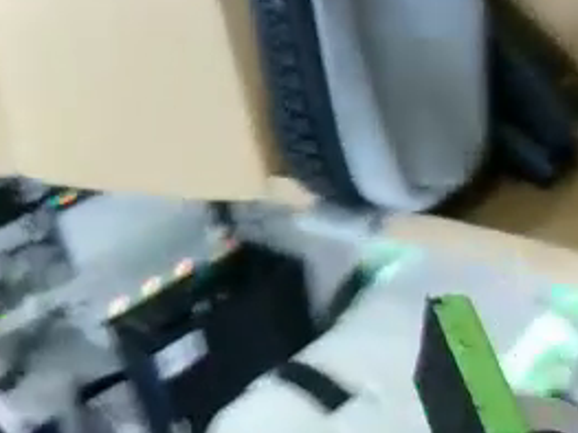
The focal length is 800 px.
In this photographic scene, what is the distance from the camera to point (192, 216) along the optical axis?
2.28m

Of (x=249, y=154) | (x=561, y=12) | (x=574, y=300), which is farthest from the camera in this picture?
(x=574, y=300)

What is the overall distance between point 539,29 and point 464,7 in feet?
0.17

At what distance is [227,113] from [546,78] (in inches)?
5.38

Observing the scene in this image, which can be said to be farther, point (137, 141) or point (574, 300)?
point (574, 300)

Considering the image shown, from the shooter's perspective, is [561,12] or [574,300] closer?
[561,12]

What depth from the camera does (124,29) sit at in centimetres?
35.2

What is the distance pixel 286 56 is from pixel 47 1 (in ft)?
0.57

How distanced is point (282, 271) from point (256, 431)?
161.8 cm

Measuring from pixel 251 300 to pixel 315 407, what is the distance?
1.54 m

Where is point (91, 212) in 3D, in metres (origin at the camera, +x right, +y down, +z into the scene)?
(-0.523, -0.008, 2.095)

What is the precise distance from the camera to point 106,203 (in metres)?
2.12

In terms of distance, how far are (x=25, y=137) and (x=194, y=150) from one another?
0.12 metres

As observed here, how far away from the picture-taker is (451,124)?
0.28 meters

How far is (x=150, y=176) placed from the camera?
0.39m

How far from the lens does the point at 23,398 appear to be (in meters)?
2.11

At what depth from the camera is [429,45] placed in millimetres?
277

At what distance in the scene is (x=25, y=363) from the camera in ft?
6.91

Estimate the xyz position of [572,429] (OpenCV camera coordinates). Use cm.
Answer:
(4.1, 3.1, 10.8)

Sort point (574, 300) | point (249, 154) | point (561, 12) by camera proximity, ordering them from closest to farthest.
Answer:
point (561, 12) < point (249, 154) < point (574, 300)

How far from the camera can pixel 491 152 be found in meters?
0.33

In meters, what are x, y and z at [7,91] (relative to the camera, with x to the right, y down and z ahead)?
(-0.155, -0.068, 0.422)
